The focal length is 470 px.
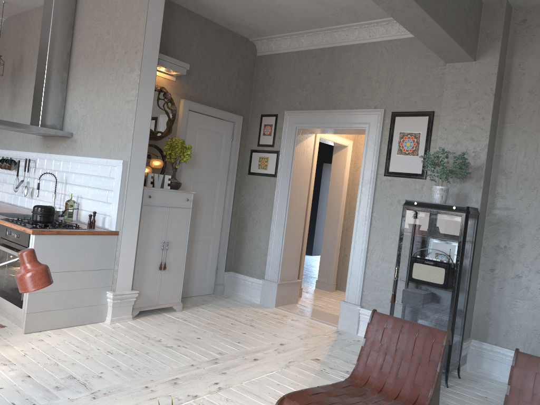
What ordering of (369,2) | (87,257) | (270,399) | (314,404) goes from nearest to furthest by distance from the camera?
1. (314,404)
2. (270,399)
3. (87,257)
4. (369,2)

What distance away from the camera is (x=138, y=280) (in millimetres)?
4582

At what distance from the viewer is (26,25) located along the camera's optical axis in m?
5.91

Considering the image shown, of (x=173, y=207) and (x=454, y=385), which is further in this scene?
(x=173, y=207)

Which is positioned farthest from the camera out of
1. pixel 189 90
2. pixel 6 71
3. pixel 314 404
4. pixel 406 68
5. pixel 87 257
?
pixel 6 71

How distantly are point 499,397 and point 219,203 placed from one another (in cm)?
367

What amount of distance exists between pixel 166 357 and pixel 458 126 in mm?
3195

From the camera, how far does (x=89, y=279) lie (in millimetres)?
4189

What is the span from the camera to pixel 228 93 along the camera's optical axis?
5.81m

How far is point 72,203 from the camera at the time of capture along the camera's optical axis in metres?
4.67

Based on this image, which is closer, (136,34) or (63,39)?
(136,34)

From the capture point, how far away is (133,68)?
438 centimetres

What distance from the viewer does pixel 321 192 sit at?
1113 centimetres

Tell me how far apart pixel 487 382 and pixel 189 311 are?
9.78ft

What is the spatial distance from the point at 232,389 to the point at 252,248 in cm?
284

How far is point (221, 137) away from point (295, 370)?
3.10 meters

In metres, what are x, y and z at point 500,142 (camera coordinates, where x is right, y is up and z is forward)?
(1.89, 0.54, 4.21)

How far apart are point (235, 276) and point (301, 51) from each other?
9.68ft

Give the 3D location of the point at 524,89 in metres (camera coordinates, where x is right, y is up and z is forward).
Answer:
(2.06, 0.99, 4.11)

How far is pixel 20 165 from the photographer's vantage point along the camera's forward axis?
566 centimetres

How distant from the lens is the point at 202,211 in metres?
5.65

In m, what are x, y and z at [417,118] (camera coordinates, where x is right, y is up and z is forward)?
(1.28, 0.84, 4.70)

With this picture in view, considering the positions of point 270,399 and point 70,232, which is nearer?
point 270,399
